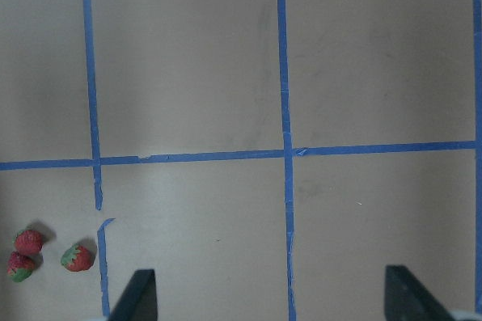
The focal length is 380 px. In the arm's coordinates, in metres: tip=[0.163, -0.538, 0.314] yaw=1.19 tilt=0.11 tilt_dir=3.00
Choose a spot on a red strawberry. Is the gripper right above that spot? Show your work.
Red strawberry: at (20, 268)
Spot straight below the gripper: (259, 186)
Offset right in the picture ≈ -0.299 m
Offset up in the picture ≈ -0.093 m
Picture right, in the arm's axes = (cos(yaw), sin(yaw)) = (cos(1.19), sin(1.19)) = (0.372, 0.928)
Picture up, in the arm's axes = (-sin(yaw), cos(yaw)) = (-0.928, 0.372)
Move = offset right × picture right + offset up × picture up = -0.299 × (0.372, 0.928) + (-0.093) × (-0.928, 0.372) = (-0.025, -0.312) m
New position = tip + move = (0.163, -0.538) + (-0.025, -0.312) = (0.138, -0.850) m
Distance to move = √((-0.025)² + (-0.312)²) = 0.313 m
Lined up (within 0.02 m)? 0.313 ≥ 0.02, so no
